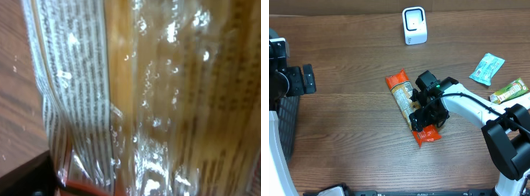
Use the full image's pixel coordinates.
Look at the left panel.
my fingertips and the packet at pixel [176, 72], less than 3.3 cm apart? No.
